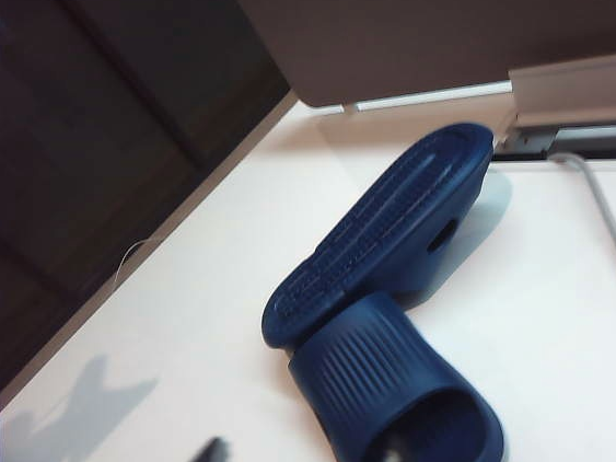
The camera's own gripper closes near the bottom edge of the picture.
Q1. Tell me the gap between the fingertips and the slipper located at (x=385, y=246). Tell me briefly.
A1. 325 millimeters from the fingertips.

